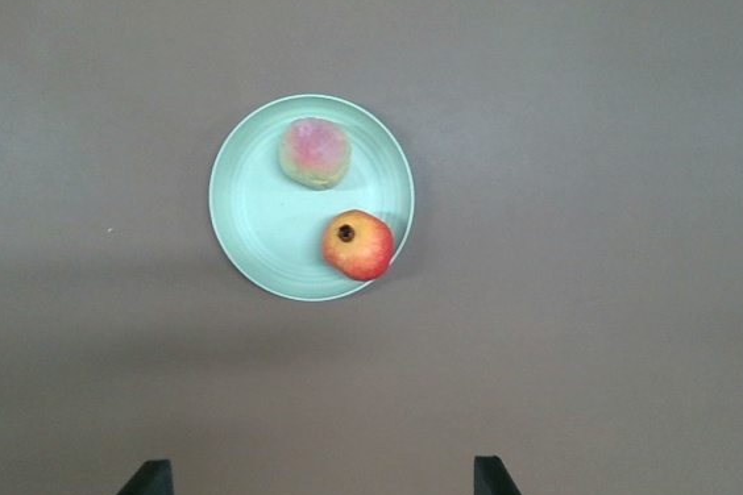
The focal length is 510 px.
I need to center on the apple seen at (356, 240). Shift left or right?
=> Right.
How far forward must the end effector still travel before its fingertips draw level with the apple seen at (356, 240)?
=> Close to 370 mm.
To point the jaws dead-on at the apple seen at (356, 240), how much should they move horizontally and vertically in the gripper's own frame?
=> Shift 13 mm right and 61 mm up.
